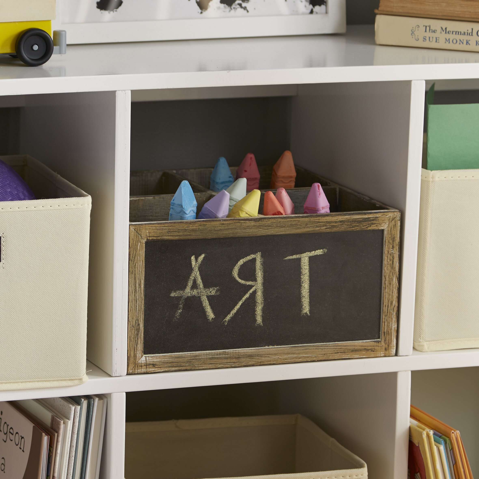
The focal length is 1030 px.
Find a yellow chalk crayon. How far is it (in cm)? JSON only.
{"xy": [246, 206], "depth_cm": 103.5}
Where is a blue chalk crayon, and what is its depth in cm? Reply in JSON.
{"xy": [183, 203], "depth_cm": 101.7}
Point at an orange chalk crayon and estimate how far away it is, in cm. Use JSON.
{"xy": [284, 172], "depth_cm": 119.2}
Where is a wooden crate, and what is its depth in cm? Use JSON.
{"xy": [261, 287], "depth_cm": 102.4}
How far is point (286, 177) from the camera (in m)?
1.194
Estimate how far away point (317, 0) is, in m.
1.248
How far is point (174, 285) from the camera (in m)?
1.005
